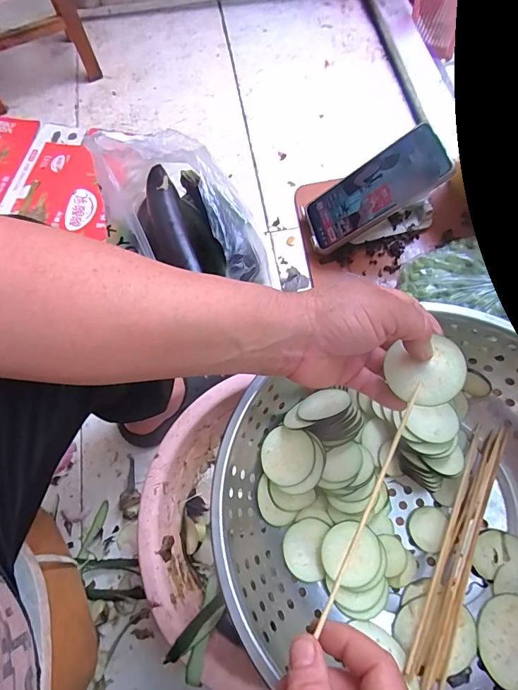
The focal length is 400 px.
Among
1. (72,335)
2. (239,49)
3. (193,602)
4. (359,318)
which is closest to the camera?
(72,335)

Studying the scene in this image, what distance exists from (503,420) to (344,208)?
0.937 feet

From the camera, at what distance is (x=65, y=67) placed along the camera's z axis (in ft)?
3.399

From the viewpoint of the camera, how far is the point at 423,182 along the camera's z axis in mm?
412

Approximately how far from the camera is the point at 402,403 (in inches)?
11.23

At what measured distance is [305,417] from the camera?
1.208 feet

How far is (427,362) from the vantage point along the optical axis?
282 millimetres

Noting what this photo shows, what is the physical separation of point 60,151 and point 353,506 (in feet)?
3.256

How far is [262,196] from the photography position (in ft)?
2.853

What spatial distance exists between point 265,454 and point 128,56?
45.37 inches

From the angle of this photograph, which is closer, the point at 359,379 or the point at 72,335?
the point at 72,335

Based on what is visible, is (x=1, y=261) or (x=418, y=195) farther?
(x=418, y=195)

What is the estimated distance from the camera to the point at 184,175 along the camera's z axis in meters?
0.730

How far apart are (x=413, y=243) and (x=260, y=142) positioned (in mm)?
585

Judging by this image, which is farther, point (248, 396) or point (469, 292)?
point (469, 292)

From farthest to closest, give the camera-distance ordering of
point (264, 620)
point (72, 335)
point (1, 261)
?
point (264, 620) > point (72, 335) > point (1, 261)

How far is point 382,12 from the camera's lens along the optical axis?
1025 millimetres

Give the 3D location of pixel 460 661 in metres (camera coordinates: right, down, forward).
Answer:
(0.163, 0.256, 0.320)

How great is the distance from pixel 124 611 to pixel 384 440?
1.601ft

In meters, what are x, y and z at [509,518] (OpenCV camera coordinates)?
(0.238, 0.165, 0.376)

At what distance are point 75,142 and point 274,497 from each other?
3.133 ft

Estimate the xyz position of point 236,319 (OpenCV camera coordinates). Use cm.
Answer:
(-1.4, -1.6, 24.4)

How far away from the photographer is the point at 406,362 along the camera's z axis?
0.288 meters
